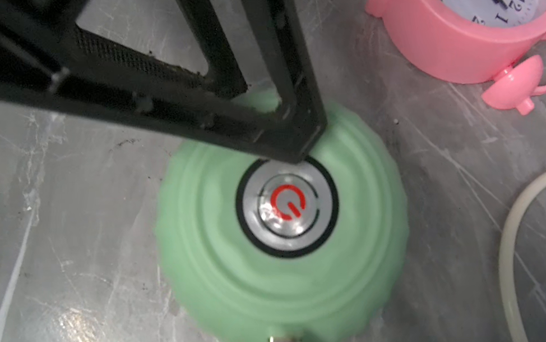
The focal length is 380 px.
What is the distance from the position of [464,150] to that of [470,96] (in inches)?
1.36

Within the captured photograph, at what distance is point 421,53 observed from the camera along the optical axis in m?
0.23

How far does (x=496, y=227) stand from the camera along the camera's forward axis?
222mm

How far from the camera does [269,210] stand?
10.6 centimetres

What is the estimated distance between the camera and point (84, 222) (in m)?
0.21

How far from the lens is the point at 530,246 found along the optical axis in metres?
0.22

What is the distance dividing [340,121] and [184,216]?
5.2 cm

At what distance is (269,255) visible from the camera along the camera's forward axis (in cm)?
10.3

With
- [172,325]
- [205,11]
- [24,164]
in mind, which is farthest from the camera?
[24,164]

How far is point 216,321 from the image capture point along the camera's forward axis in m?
0.10

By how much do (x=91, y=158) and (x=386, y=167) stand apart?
17.8cm

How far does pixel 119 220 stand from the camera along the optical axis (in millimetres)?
212

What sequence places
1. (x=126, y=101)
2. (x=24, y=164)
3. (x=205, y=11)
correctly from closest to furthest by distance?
1. (x=126, y=101)
2. (x=205, y=11)
3. (x=24, y=164)

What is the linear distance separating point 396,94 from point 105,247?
0.20 metres

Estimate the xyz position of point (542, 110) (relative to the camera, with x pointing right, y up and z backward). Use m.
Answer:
(0.173, 0.034, -0.247)

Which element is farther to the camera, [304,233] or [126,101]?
[304,233]

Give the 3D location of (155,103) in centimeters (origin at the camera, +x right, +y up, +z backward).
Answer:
(-2.6, 1.4, -8.7)

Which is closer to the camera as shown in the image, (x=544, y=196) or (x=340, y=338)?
(x=340, y=338)

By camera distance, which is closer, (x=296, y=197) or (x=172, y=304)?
(x=296, y=197)

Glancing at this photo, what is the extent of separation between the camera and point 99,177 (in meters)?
0.22

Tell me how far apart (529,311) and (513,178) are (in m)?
0.07

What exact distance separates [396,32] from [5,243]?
0.26 metres

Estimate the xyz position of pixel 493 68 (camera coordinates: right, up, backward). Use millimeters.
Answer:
(130, 55, -230)
